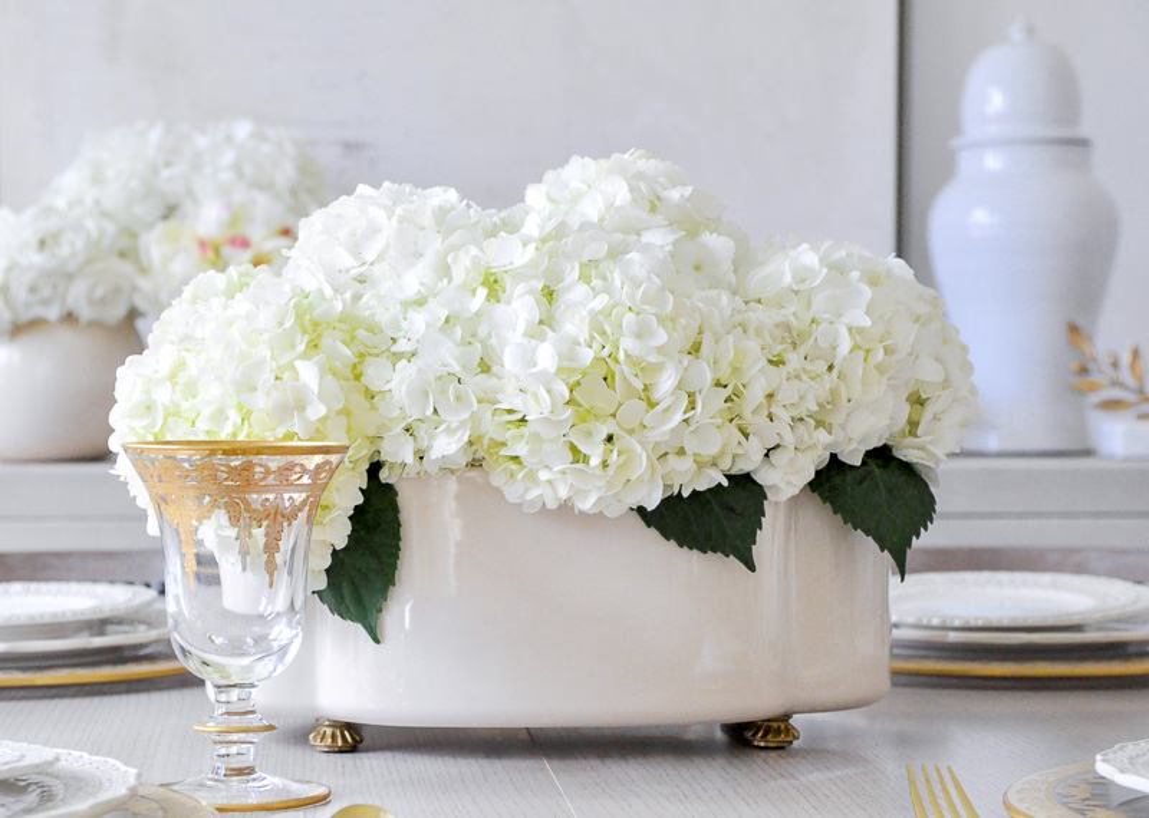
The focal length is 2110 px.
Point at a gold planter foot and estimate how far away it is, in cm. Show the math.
Location: (764, 734)
Edges: (723, 731), (800, 734)
Span in the image = sqrt((800 - 723)^2 + (734 - 731)^2) = 77 px
Real span ≈ 4.2 cm
Distance = focal length * real span / span in the image = 2110 * 4.2 / 77 = 115.1 cm
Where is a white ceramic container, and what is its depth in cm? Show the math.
Location: (596, 622)
Edges: (303, 639), (885, 613)
Span in the image = sqrt((885 - 303)^2 + (639 - 613)^2) = 583 px
Real span ≈ 30.6 cm
Distance = focal length * real span / span in the image = 2110 * 30.6 / 583 = 110.7 cm
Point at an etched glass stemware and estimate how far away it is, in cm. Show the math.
Location: (236, 587)
Edges: (230, 441), (244, 808)
Span in the image = sqrt((244 - 230)^2 + (808 - 441)^2) = 367 px
Real span ≈ 17.7 cm
Distance = focal length * real span / span in the image = 2110 * 17.7 / 367 = 101.8 cm
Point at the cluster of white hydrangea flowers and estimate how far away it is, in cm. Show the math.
Location: (557, 346)
Edges: (134, 360), (960, 346)
Span in the image = sqrt((960 - 134)^2 + (360 - 346)^2) = 826 px
Real span ≈ 42.2 cm
Distance = focal length * real span / span in the image = 2110 * 42.2 / 826 = 107.8 cm
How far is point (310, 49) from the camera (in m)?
2.85
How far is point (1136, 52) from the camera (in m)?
2.98
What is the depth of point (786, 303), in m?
1.10
